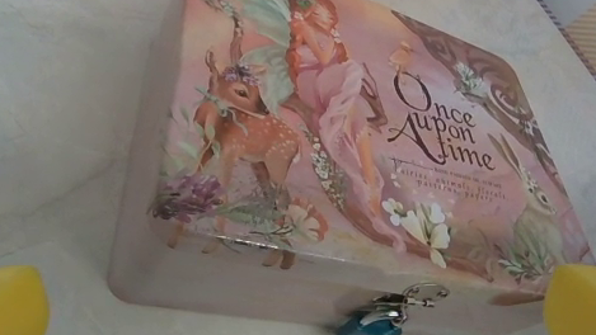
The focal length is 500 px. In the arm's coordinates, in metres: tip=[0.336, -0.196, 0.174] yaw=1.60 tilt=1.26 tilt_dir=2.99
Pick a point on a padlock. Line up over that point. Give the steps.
Padlock: pixel (369, 329)
Spot straight below the gripper: below the image
Gap right in the image ≈ 0.104 m
Gap up in the image ≈ 0.044 m
Image right, in the arm's axes = (cos(yaw), sin(yaw)) = (cos(1.60), sin(1.60)) = (-0.029, 1.000)
Image up, in the arm's axes = (-sin(yaw), cos(yaw)) = (-1.000, -0.029)
Move = gap right * image right + gap up * image up = 0.104 * (-0.029, 1.000) + 0.044 * (-1.000, -0.029) = (-0.047, 0.103) m
New position = tip + move = (0.336, -0.196) + (-0.047, 0.103) = (0.289, -0.093) m
Distance to move = sqrt((-0.047)^2 + 0.103^2) = 0.113 m
Lined up before the move (within 0.02 m)? 0.113 >= 0.02, so no
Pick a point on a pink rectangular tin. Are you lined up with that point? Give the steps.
Pink rectangular tin: pixel (337, 114)
Spot straight below the gripper: below the image
Gap right in the image ≈ 0.061 m
Gap up in the image ≈ 0.120 m
Image right, in the arm's axes = (cos(yaw), sin(yaw)) = (cos(1.60), sin(1.60)) = (-0.029, 1.000)
Image up, in the arm's axes = (-sin(yaw), cos(yaw)) = (-1.000, -0.029)
Move = gap right * image right + gap up * image up = 0.061 * (-0.029, 1.000) + 0.120 * (-1.000, -0.029) = (-0.122, 0.058) m
New position = tip + move = (0.336, -0.196) + (-0.122, 0.058) = (0.214, -0.138) m
Distance to move = sqrt((-0.122)^2 + 0.058^2) = 0.135 m
Lined up (within 0.02 m)? 0.135 >= 0.02, so no
